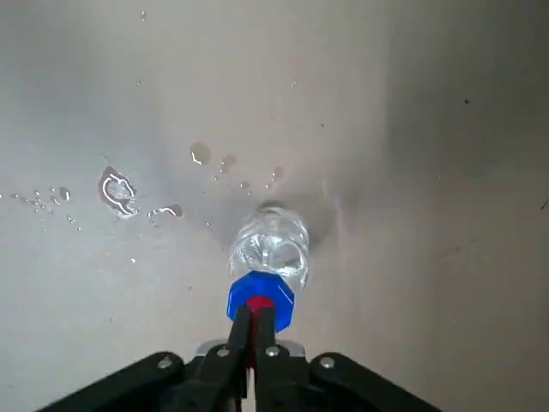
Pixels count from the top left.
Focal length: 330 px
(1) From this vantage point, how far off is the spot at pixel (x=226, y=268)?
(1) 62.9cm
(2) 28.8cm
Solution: (2)
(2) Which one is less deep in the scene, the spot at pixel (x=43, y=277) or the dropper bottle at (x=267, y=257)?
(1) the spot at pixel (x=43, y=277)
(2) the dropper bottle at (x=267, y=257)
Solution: (2)
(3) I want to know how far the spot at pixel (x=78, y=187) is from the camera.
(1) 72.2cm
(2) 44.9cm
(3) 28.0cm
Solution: (3)
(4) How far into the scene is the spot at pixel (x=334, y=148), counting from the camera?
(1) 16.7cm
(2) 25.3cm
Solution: (2)
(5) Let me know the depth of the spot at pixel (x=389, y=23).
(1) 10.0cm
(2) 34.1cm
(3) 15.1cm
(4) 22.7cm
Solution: (4)
